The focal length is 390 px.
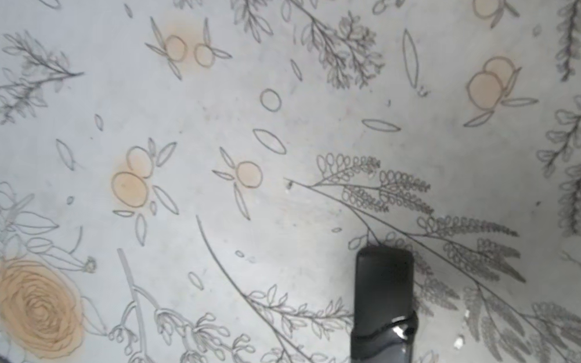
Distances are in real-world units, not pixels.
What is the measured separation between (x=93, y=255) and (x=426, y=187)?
0.118 metres

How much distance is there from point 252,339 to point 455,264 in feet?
0.244

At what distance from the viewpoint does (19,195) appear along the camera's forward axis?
157 mm

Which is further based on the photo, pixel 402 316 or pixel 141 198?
pixel 141 198

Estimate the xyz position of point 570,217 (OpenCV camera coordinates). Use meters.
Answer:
(0.079, 0.009, 0.097)

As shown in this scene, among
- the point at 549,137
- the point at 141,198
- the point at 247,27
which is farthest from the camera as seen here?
the point at 141,198

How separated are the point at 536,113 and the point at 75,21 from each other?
138 millimetres

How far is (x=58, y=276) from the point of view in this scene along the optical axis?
161 millimetres

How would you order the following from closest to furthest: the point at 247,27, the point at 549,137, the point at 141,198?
the point at 549,137, the point at 247,27, the point at 141,198

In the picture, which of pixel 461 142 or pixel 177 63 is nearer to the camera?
pixel 461 142

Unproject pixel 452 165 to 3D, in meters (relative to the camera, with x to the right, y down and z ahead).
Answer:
(0.047, -0.004, 0.105)

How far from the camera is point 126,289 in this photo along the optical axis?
15.3cm

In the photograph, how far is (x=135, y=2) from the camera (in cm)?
12.6

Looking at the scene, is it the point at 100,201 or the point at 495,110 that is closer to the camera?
the point at 495,110

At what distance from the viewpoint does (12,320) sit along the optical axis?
0.174 metres

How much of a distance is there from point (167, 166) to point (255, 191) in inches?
1.17

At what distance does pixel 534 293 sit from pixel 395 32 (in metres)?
0.082

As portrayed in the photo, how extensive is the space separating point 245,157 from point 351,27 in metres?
0.048

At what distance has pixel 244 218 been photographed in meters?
0.131

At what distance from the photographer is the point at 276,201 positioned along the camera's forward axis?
12.5cm

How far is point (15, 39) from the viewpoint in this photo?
14.2cm

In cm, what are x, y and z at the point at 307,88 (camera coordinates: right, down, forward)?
(0.6, -2.5, 11.4)

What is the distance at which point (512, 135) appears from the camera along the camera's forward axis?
9.8 cm
